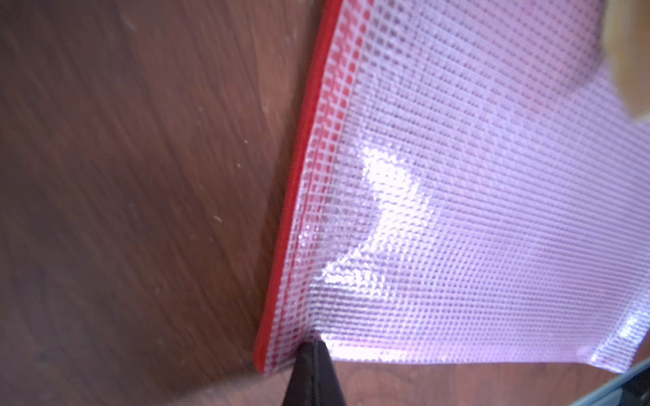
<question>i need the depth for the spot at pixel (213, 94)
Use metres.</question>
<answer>Maybe 0.061 m.</answer>
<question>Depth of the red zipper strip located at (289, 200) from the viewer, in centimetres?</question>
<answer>About 7.3 cm from the camera.</answer>
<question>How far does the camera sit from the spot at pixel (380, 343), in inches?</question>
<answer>I'd estimate 4.0 in.</answer>
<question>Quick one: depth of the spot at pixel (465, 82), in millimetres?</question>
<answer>Estimated at 78 mm.</answer>
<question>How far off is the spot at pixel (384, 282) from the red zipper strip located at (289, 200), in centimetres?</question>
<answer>It comes to 4.9 cm.</answer>
